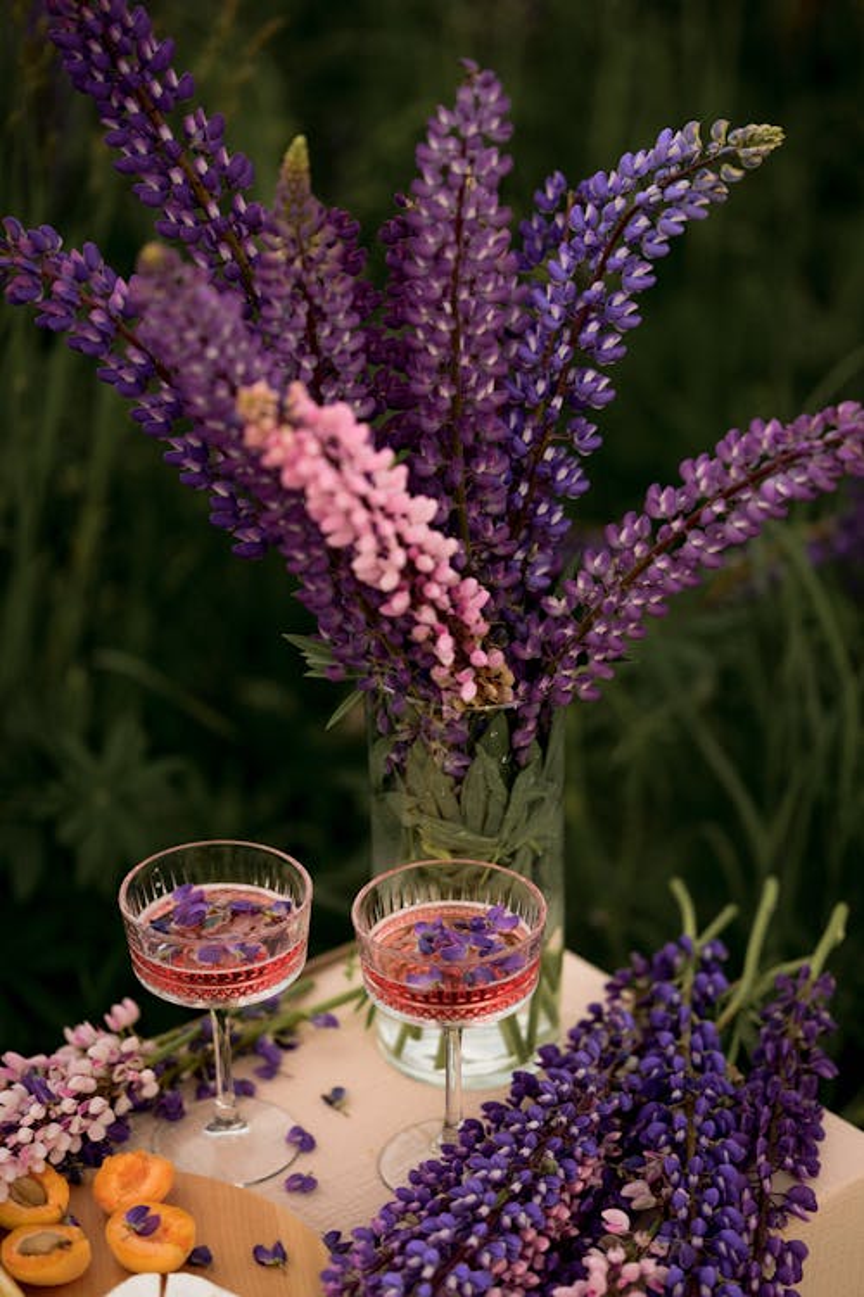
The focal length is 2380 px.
<question>Straight-line distance, the halved apricot at (151, 1237) to the glass foot at (228, 1144)? (in mm) Reply in plain English.</question>
<answer>Going straight from the halved apricot at (151, 1237) to the glass foot at (228, 1144) covers 131 mm.</answer>
<question>Straight-line distance, the purple lupine flower at (455, 318) to the pink drink at (218, 945)? (in mm) Reply in plain English.</question>
<answer>Going straight from the purple lupine flower at (455, 318) to the pink drink at (218, 945) covers 325 mm.</answer>
<question>Straight-line distance, the clear glass vase at (476, 833) to the point at (460, 332)? (in mm) Reply in plain English.</question>
<answer>Going straight from the clear glass vase at (476, 833) to the point at (460, 332) covers 270 mm.</answer>
